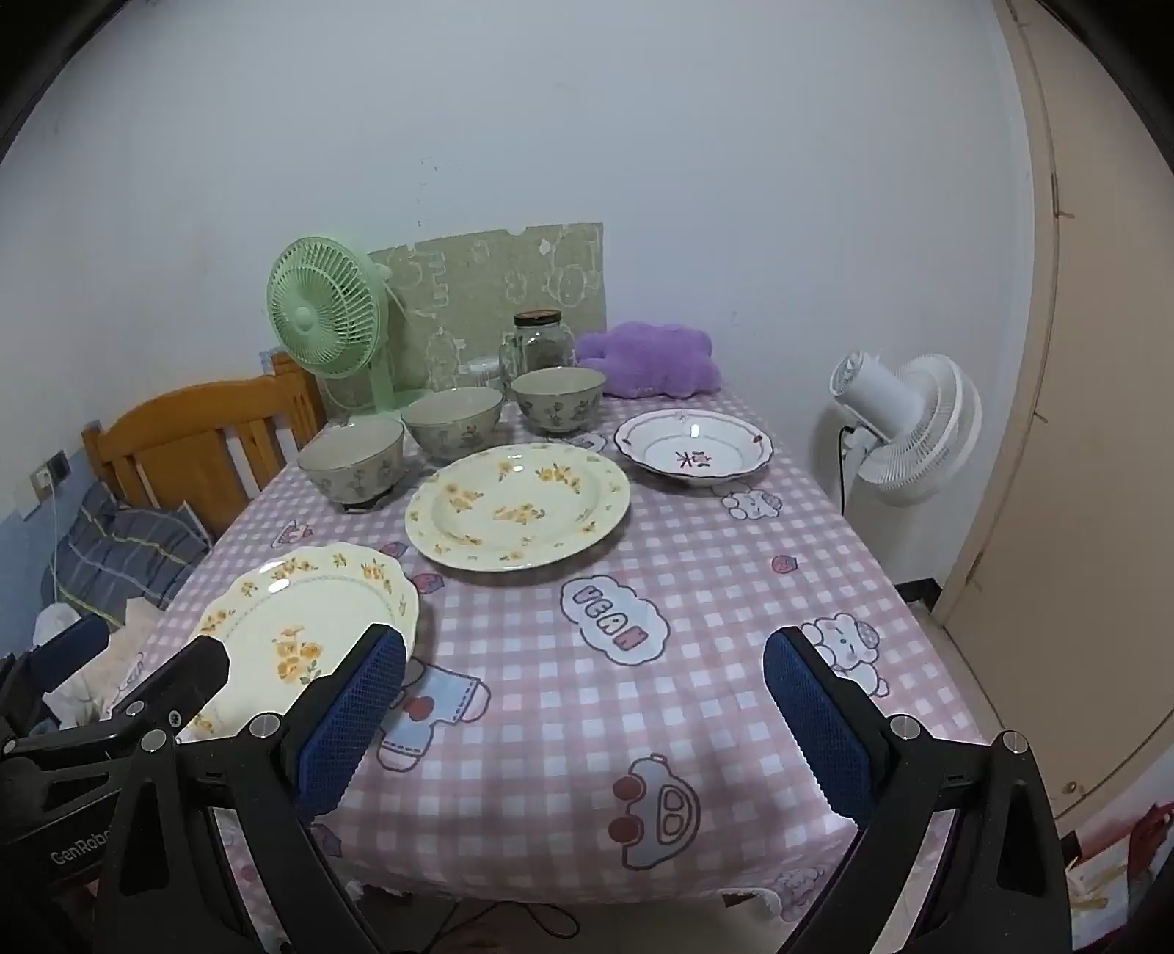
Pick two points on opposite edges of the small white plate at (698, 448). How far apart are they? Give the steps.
Real span: about 17.3 cm
Edge pixels: (616, 443), (772, 451)
Span in the image = sqrt((772 - 616)^2 + (451 - 443)^2) = 156 px
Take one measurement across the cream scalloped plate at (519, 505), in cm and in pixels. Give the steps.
Real span: about 20.2 cm
Edge pixels: (406, 520), (629, 493)
Span in the image = sqrt((629 - 406)^2 + (520 - 493)^2) = 225 px
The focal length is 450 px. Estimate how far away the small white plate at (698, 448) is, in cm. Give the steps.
Depth = focal length * real span / span in the image = 450 * 17.3 / 156 = 49.9 cm
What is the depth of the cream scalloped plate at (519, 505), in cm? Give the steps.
Depth = focal length * real span / span in the image = 450 * 20.2 / 225 = 40.4 cm
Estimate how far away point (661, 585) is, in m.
0.345
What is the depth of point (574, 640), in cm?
30.5
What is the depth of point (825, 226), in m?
0.619
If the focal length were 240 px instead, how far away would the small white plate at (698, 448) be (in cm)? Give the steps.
Depth = focal length * real span / span in the image = 240 * 17.3 / 156 = 26.6 cm
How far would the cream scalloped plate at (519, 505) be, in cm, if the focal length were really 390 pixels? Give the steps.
Depth = focal length * real span / span in the image = 390 * 20.2 / 225 = 35.0 cm
